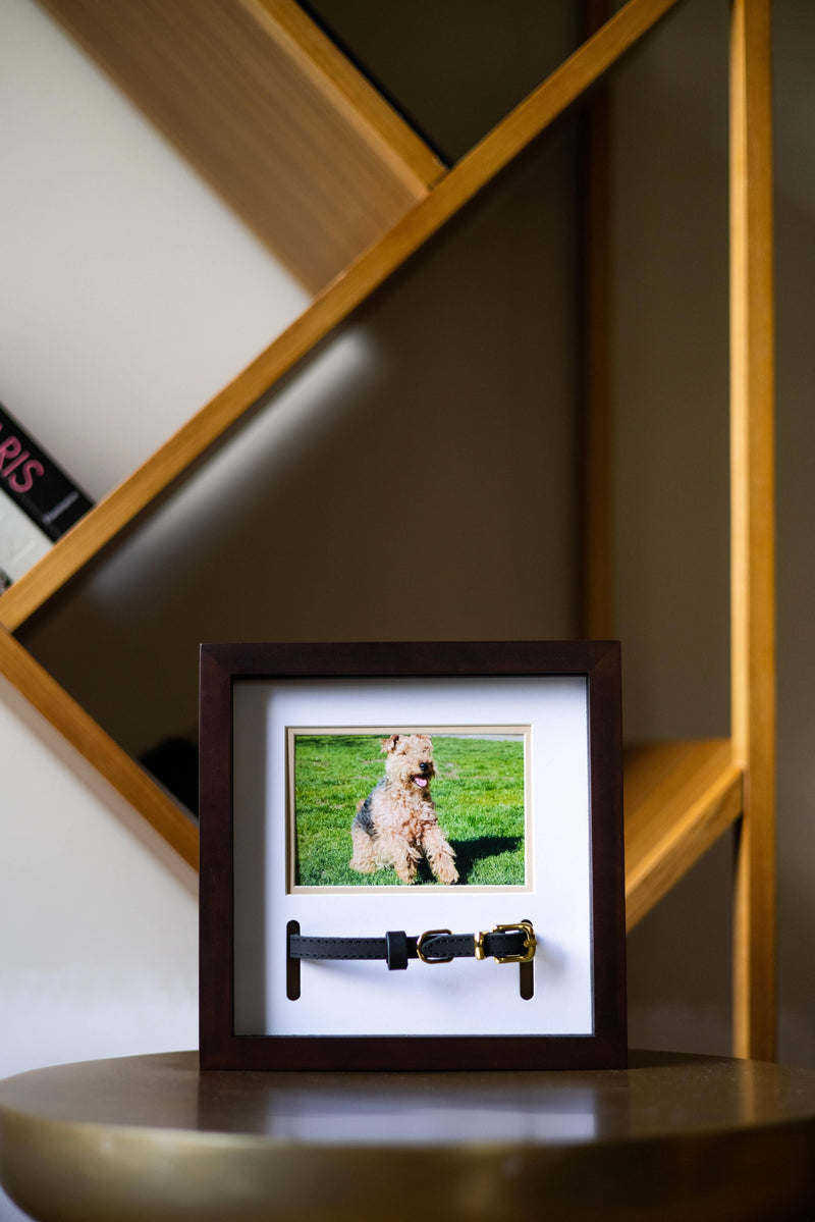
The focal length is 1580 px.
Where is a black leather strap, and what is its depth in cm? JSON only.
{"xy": [411, 947], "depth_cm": 96.3}
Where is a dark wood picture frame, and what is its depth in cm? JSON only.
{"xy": [410, 668], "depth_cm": 98.6}
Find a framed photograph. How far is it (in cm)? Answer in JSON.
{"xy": [410, 858], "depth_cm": 98.0}
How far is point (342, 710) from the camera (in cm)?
99.3
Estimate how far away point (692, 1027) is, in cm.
142.8
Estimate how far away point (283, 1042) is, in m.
0.956
